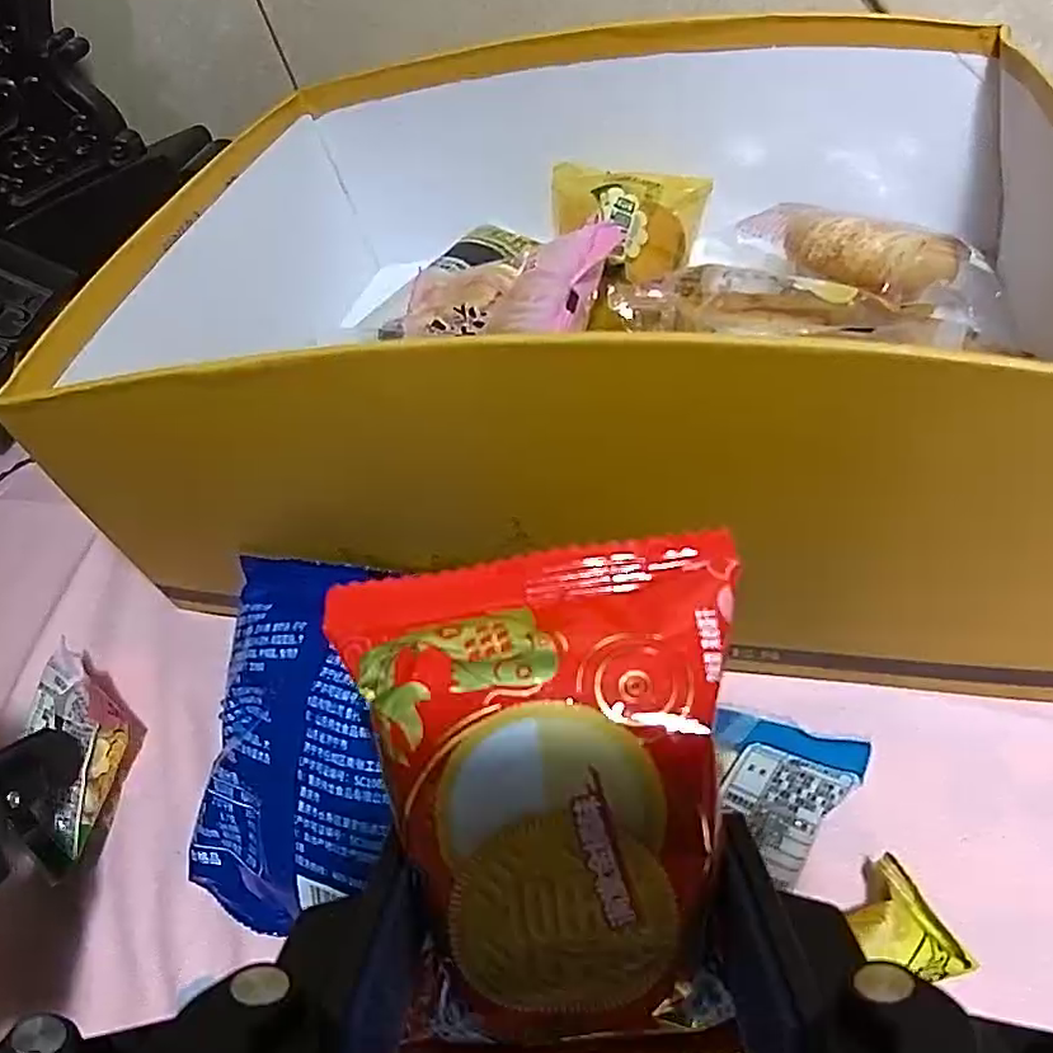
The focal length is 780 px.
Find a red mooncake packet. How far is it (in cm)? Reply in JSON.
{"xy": [544, 694], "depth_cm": 10.2}
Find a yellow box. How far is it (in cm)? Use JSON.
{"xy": [953, 521], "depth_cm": 14.3}
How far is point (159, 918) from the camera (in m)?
0.218
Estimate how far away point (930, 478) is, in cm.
13.4
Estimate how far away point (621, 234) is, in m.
0.261
